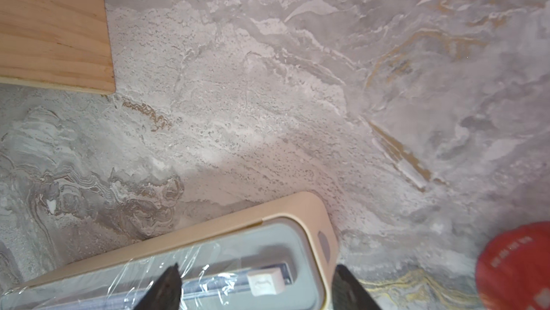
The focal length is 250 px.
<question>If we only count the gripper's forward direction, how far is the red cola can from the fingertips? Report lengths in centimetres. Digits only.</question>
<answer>1.0</answer>
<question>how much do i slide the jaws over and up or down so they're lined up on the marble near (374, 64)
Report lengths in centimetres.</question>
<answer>right: 8.0, up: 5.4</answer>
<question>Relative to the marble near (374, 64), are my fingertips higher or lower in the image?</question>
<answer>lower</answer>
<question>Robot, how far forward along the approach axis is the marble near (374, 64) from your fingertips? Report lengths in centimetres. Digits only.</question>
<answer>10.9</answer>
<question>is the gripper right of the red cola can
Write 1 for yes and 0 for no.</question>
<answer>0</answer>
